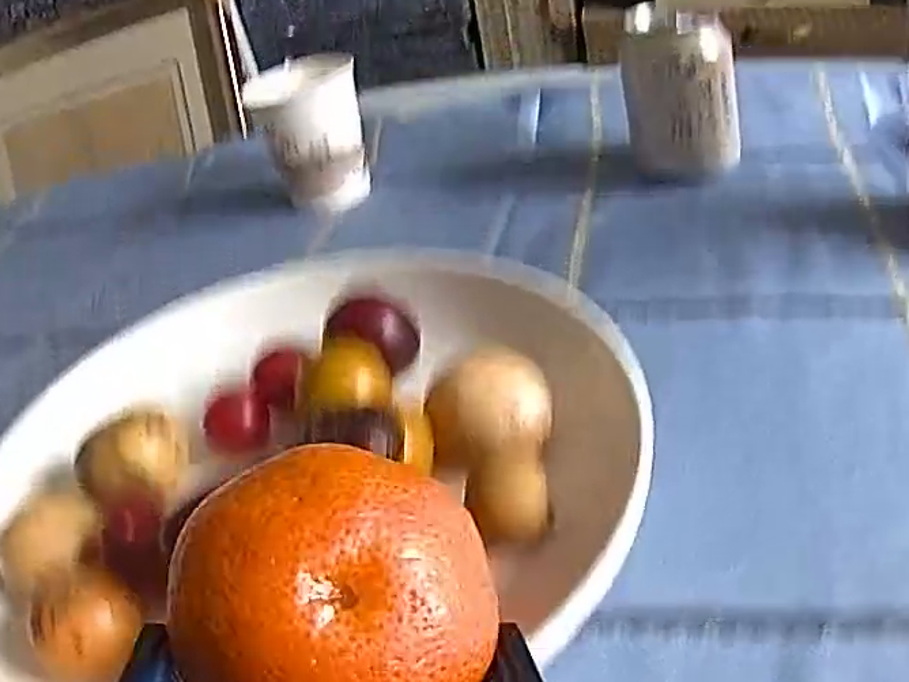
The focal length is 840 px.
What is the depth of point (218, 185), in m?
0.61
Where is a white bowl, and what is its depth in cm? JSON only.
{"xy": [600, 379], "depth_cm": 27.7}
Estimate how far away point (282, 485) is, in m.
0.11
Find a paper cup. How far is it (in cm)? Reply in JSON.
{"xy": [316, 144], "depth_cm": 49.1}
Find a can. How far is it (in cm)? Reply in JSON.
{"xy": [681, 89], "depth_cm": 39.1}
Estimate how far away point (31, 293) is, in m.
0.56
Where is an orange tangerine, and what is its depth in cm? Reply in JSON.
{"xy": [335, 606], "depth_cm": 10.1}
